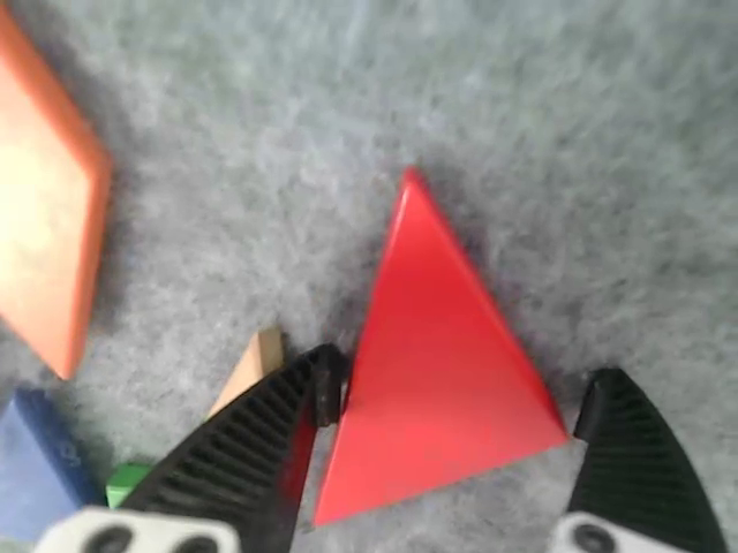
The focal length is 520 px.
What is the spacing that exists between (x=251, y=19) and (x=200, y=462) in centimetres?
7.1

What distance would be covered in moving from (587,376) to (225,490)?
0.075 meters

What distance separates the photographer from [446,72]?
84mm

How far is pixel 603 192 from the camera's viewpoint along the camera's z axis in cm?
9.1

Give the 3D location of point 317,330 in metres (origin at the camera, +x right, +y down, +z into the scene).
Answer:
(-0.010, 0.013, 0.111)

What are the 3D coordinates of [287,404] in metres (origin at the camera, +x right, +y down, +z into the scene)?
(-0.015, 0.026, 0.102)

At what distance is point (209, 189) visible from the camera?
0.097m

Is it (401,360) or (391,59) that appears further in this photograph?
(401,360)

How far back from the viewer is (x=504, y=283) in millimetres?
102

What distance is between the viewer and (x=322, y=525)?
0.143 meters

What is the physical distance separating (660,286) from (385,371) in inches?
2.15

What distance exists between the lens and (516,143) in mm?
88

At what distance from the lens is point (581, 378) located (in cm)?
11.1

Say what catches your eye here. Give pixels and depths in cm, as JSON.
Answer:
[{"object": "orange parallelogram", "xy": [42, 230], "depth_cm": 9.5}, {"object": "red triangle", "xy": [437, 345], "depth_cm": 10.4}]

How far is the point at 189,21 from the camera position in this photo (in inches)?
3.29

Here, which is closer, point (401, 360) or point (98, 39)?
point (98, 39)

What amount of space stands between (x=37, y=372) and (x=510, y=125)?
0.118 m
